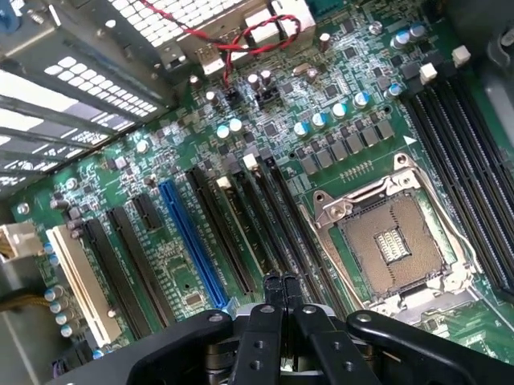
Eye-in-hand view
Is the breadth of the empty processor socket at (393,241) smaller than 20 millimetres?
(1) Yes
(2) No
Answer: 2
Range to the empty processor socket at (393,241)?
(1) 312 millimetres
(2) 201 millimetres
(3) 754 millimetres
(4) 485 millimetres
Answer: 2
